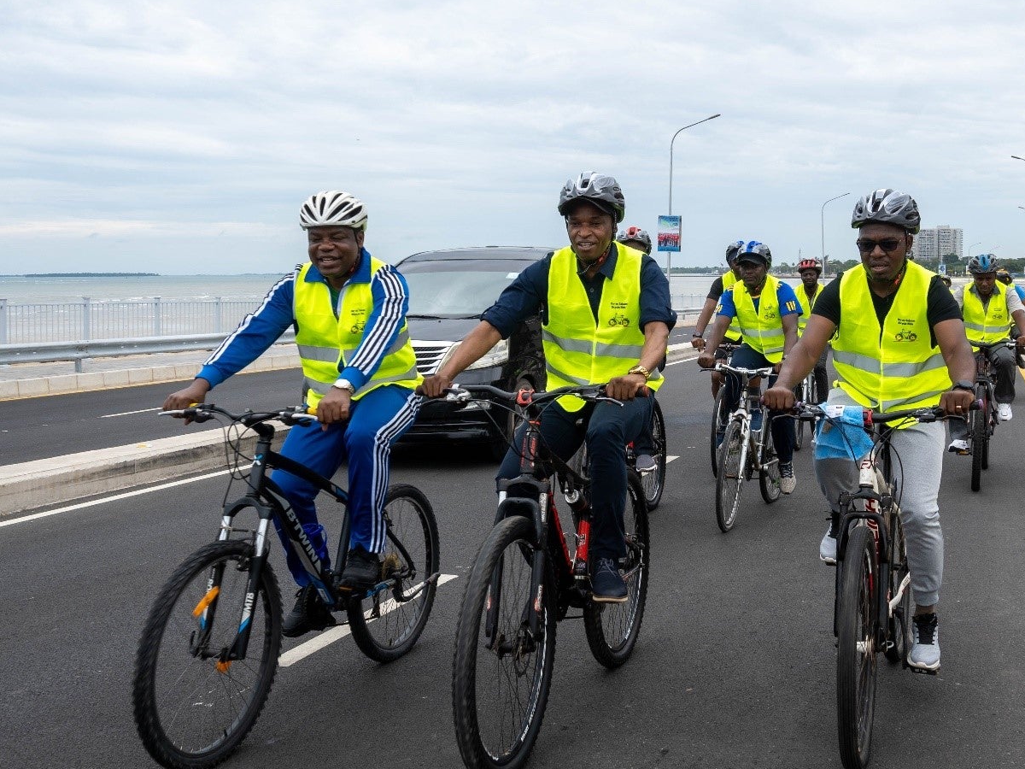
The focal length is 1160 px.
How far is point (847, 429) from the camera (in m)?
4.68
